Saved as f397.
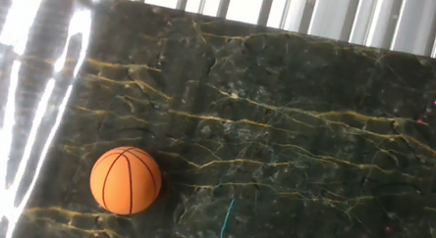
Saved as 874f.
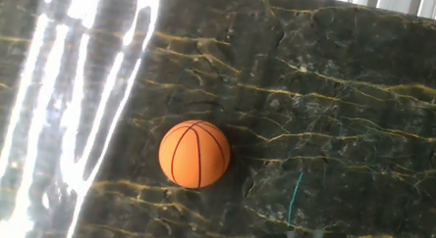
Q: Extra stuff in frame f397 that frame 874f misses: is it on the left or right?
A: Right
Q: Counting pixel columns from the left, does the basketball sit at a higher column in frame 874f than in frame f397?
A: Yes
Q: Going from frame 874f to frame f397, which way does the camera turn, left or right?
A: Right
